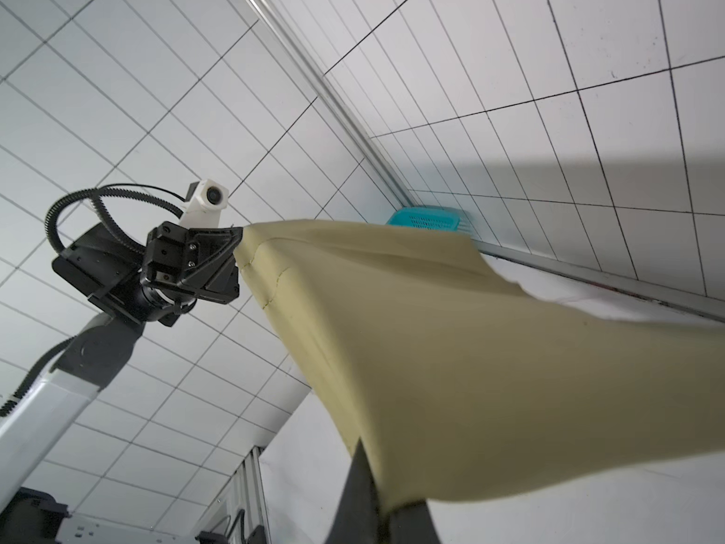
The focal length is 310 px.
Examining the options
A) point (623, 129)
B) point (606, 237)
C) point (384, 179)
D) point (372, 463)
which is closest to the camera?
point (372, 463)

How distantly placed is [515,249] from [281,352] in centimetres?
60.9

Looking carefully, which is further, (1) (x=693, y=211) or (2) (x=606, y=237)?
(2) (x=606, y=237)

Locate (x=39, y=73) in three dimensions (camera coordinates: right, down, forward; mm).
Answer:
(-531, -306, 553)

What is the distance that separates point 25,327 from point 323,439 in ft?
1.955

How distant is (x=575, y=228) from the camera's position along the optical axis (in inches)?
18.02

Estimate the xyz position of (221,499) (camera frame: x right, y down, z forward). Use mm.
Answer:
(-352, 536, 825)

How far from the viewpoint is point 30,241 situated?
0.600 meters

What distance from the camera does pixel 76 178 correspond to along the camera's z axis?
1.979 feet

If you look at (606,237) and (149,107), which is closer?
(606,237)

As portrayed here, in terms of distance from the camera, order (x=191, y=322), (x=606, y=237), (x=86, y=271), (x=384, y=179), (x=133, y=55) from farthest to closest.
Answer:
(x=384, y=179), (x=191, y=322), (x=133, y=55), (x=606, y=237), (x=86, y=271)

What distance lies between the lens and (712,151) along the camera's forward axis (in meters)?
0.259

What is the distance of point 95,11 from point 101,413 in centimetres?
70.8

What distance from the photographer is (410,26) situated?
40.5cm

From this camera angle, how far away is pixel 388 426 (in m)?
0.094

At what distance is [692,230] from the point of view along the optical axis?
325 millimetres

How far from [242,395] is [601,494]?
2.444 feet

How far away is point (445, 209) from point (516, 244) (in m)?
0.183

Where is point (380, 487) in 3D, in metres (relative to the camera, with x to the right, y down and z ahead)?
(0.004, 0.047, 0.074)

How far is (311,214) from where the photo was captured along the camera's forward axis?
784 mm

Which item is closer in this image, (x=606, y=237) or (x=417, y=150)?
(x=606, y=237)

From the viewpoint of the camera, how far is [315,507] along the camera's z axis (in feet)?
1.988

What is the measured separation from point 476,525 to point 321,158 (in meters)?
0.711
